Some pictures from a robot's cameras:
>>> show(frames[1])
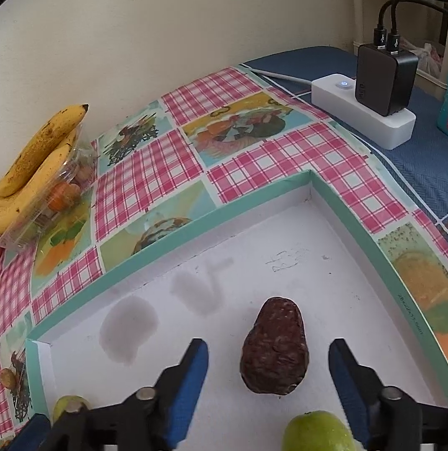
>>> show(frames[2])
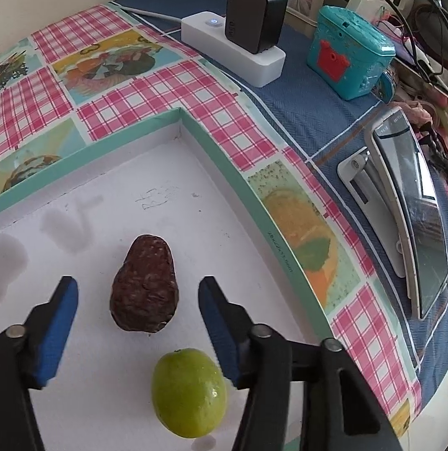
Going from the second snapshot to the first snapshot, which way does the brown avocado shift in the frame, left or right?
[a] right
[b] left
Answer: [a]
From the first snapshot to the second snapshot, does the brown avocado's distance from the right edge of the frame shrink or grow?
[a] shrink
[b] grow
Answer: [b]
